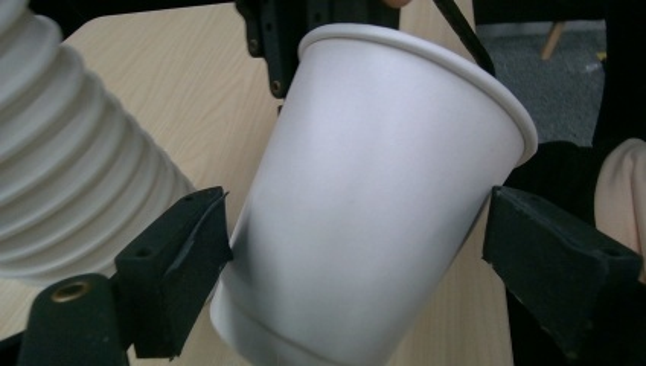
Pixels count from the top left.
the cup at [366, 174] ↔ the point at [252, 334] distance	5.6 cm
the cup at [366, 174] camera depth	9.4 cm
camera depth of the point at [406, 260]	9.8 cm
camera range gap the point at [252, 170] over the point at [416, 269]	17.7 cm
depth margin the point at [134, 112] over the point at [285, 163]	25.5 cm
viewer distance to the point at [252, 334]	9.3 cm
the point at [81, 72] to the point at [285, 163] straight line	9.0 cm
